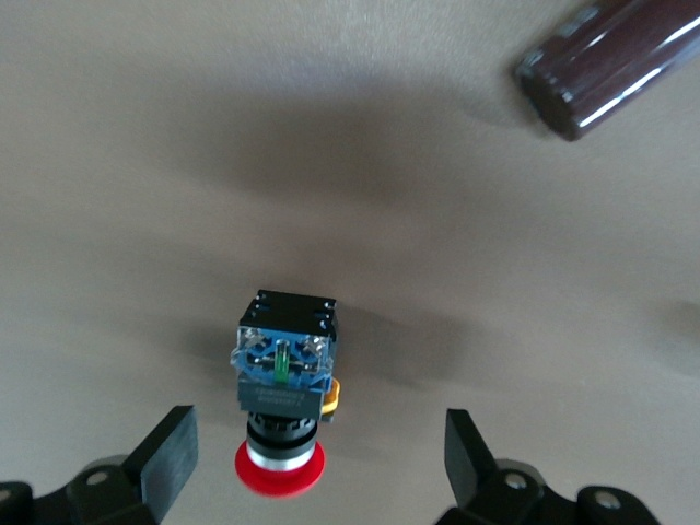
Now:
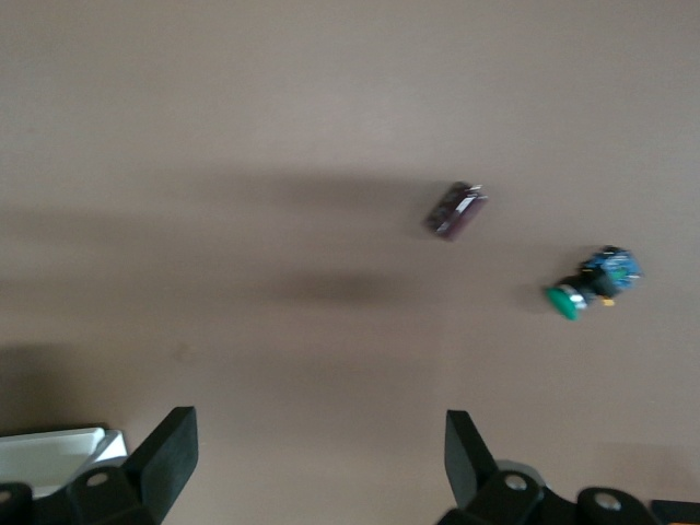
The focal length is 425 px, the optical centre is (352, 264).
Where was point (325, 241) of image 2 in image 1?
[206, 54]
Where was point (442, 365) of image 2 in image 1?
[435, 435]
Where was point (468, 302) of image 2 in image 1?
[546, 317]
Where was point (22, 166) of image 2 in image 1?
out of view
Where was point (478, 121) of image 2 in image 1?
out of view
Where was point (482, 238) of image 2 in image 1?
[650, 163]
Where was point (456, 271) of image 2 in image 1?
[546, 236]
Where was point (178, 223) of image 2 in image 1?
out of view
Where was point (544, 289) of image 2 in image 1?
out of view
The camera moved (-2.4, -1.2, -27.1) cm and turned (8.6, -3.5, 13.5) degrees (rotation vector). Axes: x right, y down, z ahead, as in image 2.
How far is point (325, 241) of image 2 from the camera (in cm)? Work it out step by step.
Match in image 1: (206, 54)
Lens distortion: small
Corrected for the turn = (206, 54) rotated by (-8.6, 3.5, -13.5) degrees = (207, 164)
Parallax in x = 207 - 325 = -118 px
Pixels from centre = 207 - 352 = -145 px
Depth = (focal length * move right - pixels from centre * move ahead) / parallax = (425 * (-2.4) - (-145) * (-27.1)) / (-118) = (-1020 - 3929.5) / (-118) = -4949.5 / (-118) = 41.9 cm
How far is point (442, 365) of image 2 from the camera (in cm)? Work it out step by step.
Match in image 1: (435, 435)
Lens distortion: small
Corrected for the turn = (435, 435) rotated by (-8.6, 3.5, -13.5) degrees = (519, 487)
Parallax in y = 487 - 365 = 122 px
Pixels from centre = 487 - 264 = 223 px
Depth = (focal length * move down - pixels from centre * move ahead) / parallax = (425 * (-1.2) - 223 * (-27.1)) / 122 = (-510 - (-6043.3)) / 122 = 5533.3 / 122 = 45.4 cm
